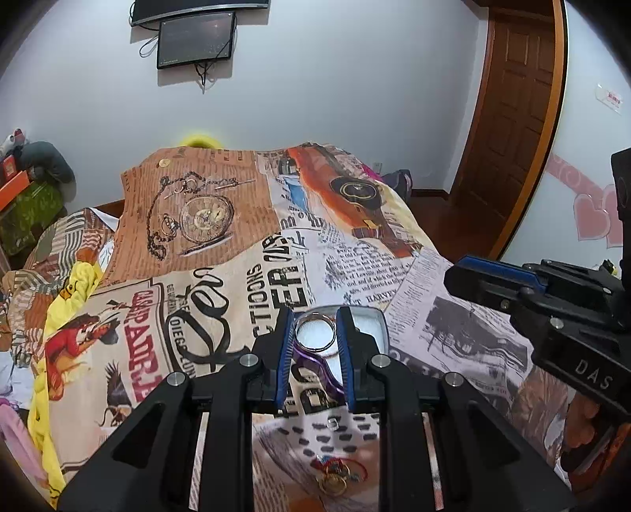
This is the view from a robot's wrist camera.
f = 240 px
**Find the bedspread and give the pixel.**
(130, 355)

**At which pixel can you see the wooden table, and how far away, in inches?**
There isn't a wooden table in this view.

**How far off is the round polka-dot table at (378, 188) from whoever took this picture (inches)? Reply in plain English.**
I can't find the round polka-dot table in this picture.

